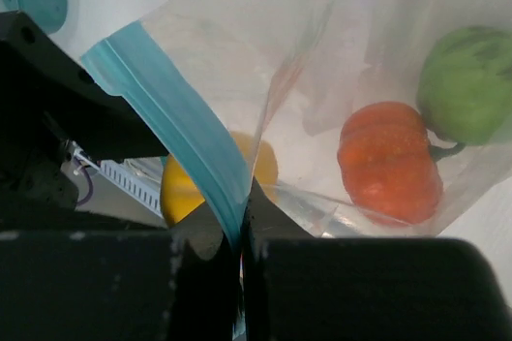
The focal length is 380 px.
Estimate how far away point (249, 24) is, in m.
0.366
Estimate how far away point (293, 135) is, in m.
0.377
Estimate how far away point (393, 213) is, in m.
0.276
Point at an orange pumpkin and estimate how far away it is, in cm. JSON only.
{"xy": [389, 172], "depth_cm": 27.5}
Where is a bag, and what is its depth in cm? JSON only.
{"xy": [320, 28], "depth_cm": 33.3}
